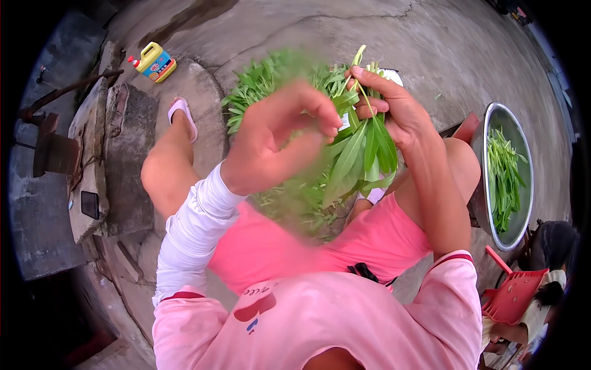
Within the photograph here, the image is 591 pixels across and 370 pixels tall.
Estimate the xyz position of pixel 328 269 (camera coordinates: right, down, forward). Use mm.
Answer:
(67, 172, 359)

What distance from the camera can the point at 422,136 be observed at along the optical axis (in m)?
0.17

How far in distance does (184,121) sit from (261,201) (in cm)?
39.4

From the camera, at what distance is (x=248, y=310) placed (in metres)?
0.24

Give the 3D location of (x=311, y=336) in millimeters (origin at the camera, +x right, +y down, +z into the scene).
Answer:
(17, 179, 173)

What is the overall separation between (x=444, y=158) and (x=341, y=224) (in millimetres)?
491

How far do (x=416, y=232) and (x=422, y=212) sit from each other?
6.8 centimetres

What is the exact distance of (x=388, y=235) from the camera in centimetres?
32.0

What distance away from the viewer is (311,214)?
2.102 feet

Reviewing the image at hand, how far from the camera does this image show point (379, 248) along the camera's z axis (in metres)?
0.33

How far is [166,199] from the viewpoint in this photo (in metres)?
0.24

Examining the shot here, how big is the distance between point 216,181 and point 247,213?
0.21 meters

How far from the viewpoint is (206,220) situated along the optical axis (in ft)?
0.60

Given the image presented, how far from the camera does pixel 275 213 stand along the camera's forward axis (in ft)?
2.13

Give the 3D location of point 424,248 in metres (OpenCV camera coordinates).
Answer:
(0.247, 0.120, 0.289)

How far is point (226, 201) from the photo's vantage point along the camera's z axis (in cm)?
18.4
